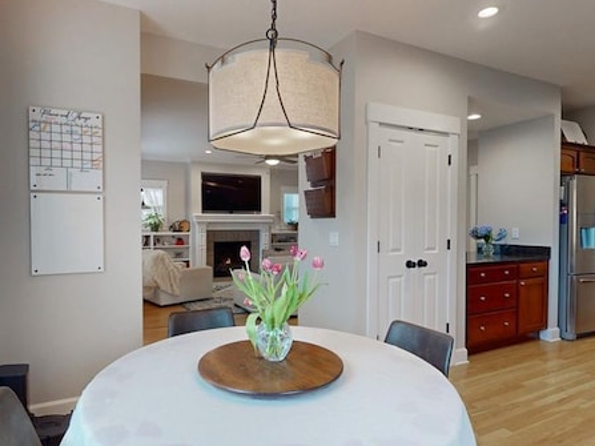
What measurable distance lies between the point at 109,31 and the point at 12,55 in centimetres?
60

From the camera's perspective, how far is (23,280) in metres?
2.29

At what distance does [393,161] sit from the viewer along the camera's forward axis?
3264 millimetres

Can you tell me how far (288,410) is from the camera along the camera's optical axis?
1075 millimetres

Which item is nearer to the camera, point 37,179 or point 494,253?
point 37,179

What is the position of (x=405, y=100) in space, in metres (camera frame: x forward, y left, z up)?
(3.32, -0.86, 0.99)

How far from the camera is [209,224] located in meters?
8.07

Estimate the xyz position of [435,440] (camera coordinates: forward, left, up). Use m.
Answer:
(0.96, -0.32, -0.51)

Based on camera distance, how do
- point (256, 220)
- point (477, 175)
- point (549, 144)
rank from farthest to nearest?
point (256, 220) > point (477, 175) > point (549, 144)

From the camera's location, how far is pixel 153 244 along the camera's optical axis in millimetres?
7695

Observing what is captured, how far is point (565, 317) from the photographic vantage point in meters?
4.48

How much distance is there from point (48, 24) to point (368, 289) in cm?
279

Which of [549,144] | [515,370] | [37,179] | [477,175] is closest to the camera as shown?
[37,179]

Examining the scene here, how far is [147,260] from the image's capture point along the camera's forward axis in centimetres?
554

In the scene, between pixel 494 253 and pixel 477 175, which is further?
pixel 477 175

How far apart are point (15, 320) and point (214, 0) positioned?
2.35 metres

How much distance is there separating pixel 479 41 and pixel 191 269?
4.34 meters

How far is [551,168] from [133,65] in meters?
4.14

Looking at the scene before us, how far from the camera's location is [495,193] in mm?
4974

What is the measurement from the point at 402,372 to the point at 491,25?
9.10 feet

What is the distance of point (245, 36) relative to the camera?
10.1 ft

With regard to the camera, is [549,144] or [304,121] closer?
[304,121]

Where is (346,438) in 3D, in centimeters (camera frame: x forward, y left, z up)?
(94, -11, -51)
